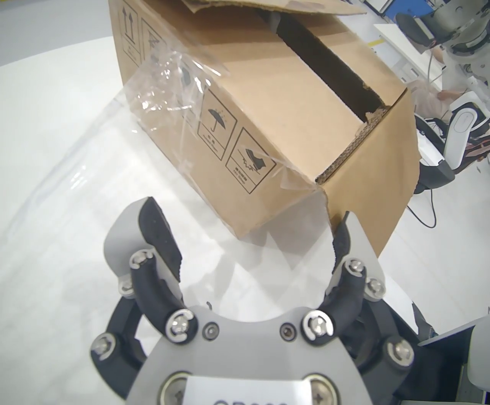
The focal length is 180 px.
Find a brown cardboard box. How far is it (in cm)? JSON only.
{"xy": [291, 118], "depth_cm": 12.8}
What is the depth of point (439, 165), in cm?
136.0
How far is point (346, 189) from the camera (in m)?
0.128
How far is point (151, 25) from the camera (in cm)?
12.1
